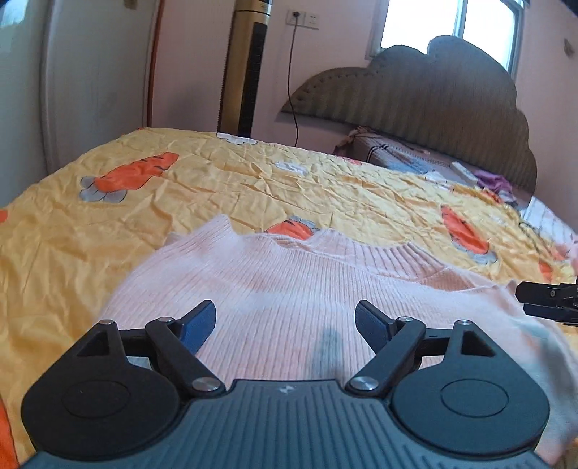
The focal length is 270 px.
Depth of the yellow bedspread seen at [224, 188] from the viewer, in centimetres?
39cm
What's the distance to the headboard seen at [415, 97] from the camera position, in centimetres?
120cm
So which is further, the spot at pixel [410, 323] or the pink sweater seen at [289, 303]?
The pink sweater seen at [289, 303]
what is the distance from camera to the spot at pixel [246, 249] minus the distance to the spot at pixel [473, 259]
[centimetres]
-12cm
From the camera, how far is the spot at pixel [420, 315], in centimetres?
20cm
